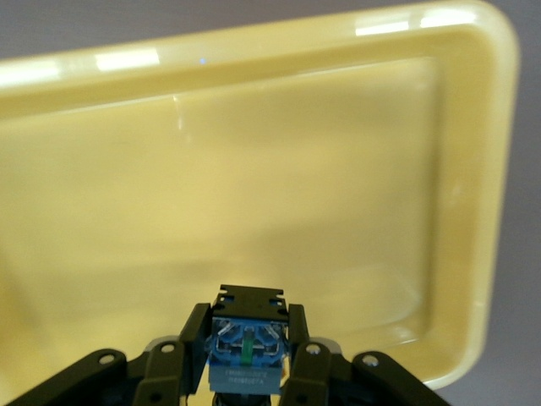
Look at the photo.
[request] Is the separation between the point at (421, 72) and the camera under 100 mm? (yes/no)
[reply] no
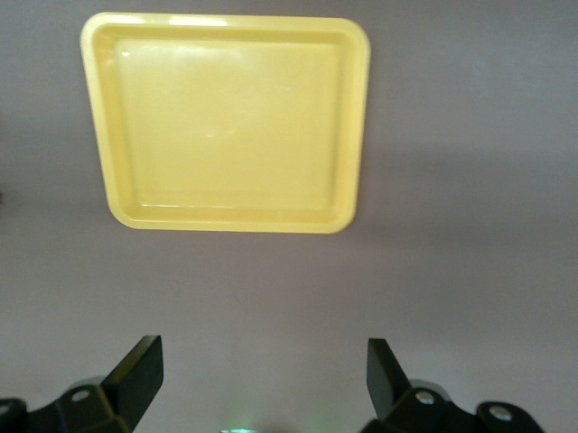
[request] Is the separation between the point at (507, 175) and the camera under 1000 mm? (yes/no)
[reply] yes
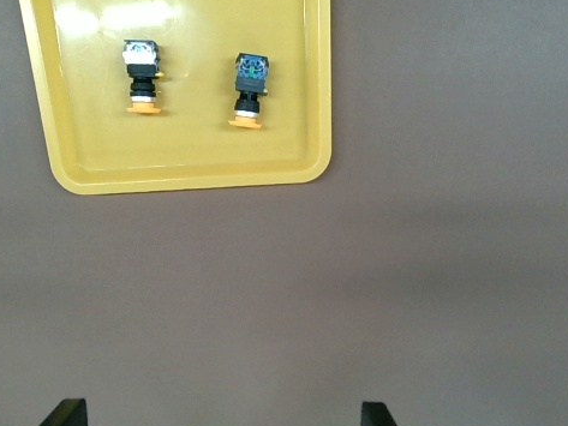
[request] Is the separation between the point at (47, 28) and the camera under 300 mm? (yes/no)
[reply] no
